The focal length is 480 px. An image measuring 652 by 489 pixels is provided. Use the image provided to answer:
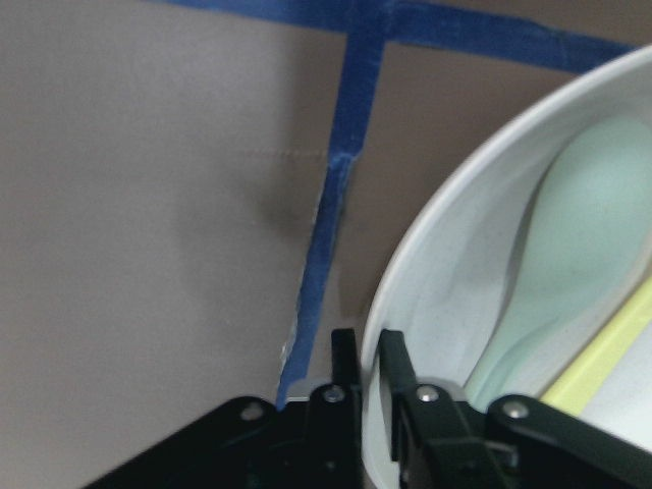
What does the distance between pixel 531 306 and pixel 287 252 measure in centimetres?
9.1

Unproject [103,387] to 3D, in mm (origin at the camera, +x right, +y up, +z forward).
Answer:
(-87, -55, 179)

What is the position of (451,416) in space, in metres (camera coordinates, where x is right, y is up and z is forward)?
(0.025, -0.038, 0.103)

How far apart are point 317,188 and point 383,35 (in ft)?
0.15

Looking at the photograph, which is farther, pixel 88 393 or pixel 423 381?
pixel 88 393

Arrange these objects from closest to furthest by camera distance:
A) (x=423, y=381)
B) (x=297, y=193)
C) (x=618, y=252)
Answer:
(x=423, y=381)
(x=297, y=193)
(x=618, y=252)

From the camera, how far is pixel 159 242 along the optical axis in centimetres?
15.0

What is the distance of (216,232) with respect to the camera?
15.0 centimetres

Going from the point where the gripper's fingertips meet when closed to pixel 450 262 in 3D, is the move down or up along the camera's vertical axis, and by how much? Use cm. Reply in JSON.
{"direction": "up", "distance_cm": 3.2}

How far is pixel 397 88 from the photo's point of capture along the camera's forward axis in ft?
0.43

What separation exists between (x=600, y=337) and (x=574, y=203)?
6.5 centimetres

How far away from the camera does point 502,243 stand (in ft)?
0.52

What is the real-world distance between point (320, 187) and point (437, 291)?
56 mm

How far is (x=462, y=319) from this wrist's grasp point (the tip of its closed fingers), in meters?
0.04

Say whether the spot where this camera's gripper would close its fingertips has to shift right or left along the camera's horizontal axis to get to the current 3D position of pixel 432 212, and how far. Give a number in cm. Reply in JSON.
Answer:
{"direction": "right", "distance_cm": 2.0}

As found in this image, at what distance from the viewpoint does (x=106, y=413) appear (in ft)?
0.61

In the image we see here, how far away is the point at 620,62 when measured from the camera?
0.13m

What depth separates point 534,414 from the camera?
0.10 m

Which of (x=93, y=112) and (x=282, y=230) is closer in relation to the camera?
(x=93, y=112)

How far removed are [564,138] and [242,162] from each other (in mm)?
96

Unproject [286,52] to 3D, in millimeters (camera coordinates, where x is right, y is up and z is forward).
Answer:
(-12, 50, 125)

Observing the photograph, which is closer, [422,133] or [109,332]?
[422,133]

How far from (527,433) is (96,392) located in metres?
0.15

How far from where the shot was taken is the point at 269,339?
0.574 ft

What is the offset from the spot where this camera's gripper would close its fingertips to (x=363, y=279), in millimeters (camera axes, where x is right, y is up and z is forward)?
(-1, 26, 6)

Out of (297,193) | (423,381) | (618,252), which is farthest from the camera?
(618,252)

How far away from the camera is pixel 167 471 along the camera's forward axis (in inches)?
3.42
